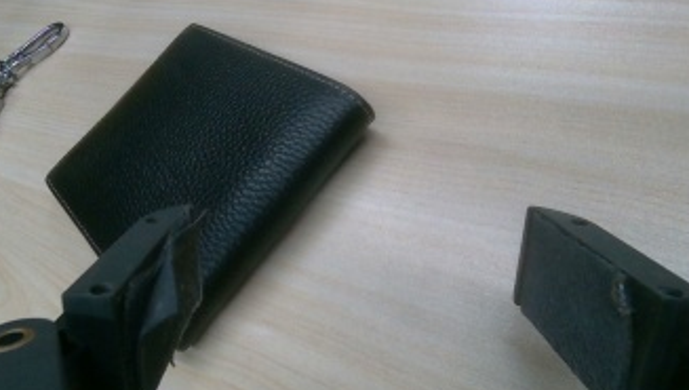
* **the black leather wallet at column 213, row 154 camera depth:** 16.2cm
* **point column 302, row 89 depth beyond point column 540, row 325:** 7.0cm
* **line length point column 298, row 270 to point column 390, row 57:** 9.0cm
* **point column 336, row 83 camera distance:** 15.9cm
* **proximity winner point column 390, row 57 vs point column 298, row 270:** point column 298, row 270
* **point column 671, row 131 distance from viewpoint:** 13.6cm
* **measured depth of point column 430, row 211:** 14.5cm
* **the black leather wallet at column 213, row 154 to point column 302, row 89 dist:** 3.9cm
